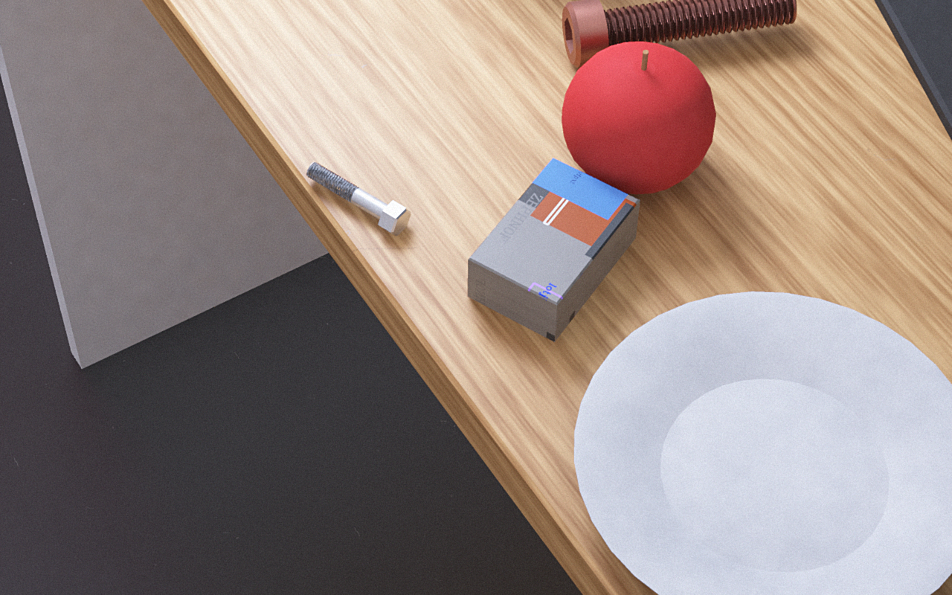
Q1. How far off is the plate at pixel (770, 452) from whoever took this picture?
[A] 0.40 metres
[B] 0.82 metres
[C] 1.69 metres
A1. B

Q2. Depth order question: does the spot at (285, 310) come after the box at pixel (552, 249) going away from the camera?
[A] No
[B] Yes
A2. B

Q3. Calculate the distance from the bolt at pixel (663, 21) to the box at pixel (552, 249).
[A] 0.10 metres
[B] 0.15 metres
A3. B

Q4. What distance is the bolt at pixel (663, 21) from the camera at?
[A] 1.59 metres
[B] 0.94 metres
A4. B

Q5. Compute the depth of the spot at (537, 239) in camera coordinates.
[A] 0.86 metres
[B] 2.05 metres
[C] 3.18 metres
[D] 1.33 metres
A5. A

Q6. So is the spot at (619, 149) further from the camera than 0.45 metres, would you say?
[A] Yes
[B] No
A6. A

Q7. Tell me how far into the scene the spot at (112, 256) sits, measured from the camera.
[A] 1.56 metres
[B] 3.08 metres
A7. A

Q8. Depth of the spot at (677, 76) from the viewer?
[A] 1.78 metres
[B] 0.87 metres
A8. B

